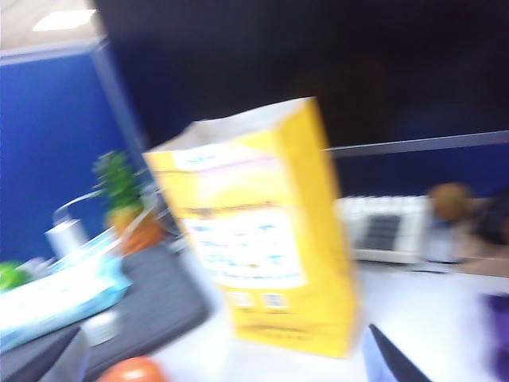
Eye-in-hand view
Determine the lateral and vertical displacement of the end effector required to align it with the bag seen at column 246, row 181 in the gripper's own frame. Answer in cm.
left 0.7cm and down 8.6cm
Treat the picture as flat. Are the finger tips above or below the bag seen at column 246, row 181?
below
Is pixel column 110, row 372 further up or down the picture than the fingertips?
down
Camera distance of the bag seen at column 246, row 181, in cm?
33.4cm
